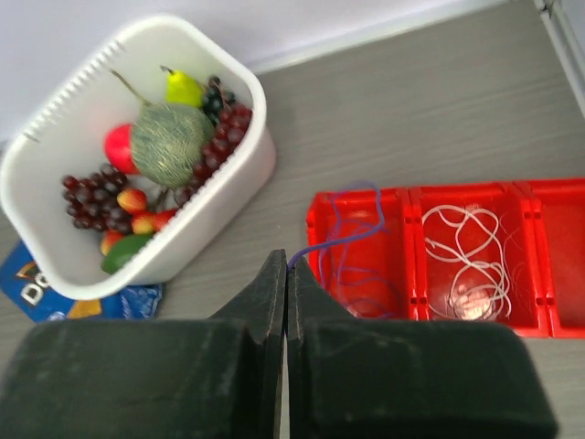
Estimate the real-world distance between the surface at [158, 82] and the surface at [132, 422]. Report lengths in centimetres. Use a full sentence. Measured point to point, the surface at [158, 82] and the surface at [132, 422] are 59.0 cm apart.
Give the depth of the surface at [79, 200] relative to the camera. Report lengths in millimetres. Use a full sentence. Measured from the camera, the surface at [79, 200] is 508 mm away.
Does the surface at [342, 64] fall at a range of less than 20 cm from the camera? No
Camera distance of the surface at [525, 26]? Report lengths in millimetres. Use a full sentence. The distance between the lens and the surface at [525, 26] is 508 mm.
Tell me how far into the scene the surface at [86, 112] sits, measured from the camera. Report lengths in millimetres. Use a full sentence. The surface at [86, 112] has a depth from the camera of 517 mm.
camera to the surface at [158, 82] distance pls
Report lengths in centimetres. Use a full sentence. The surface at [158, 82] has a depth from the camera of 54.0 cm.
